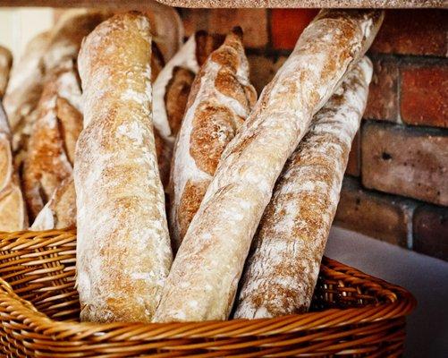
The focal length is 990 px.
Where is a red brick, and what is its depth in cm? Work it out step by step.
Pixel: (229, 21)
Edge pixels: (181, 16), (266, 28)
Apparent size = √((266 − 181)² + (28 − 16)²) = 86 px
Real size ≈ 18.1 cm
Depth = focal length × real size ÷ apparent size = 990 × 18.1 ÷ 86 = 208.4 cm
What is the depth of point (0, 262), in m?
1.589
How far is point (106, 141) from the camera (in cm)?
157.1
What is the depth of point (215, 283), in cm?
133.5
